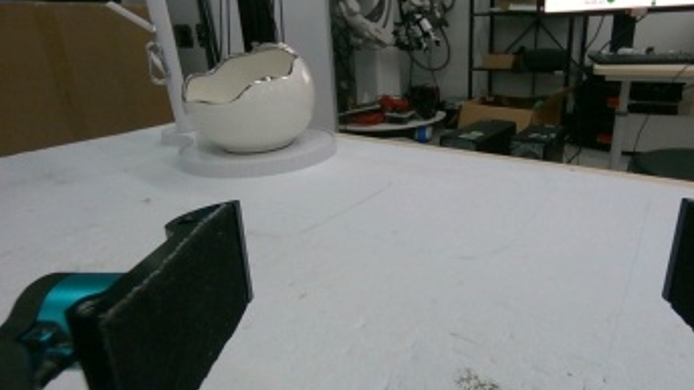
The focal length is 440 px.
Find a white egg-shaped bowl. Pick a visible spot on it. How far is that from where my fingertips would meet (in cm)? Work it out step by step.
Where the fingertips would meet: at (443, 225), depth ≈ 11.2 cm
White egg-shaped bowl: at (251, 98), depth ≈ 40.1 cm
Forward = object depth − fingertip depth = 40.1 − 11.2 = 28.9 cm
Right of the fingertips ≈ -15.3 cm
Down from the fingertips ≈ -10.0 cm
Straight-line distance = √(forward² + right² + down²) = √(28.9² + (-15.3)² + (-10.0)²) = 34.2 cm
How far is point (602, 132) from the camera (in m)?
2.567
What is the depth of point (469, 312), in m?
0.215
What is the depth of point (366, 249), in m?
0.280
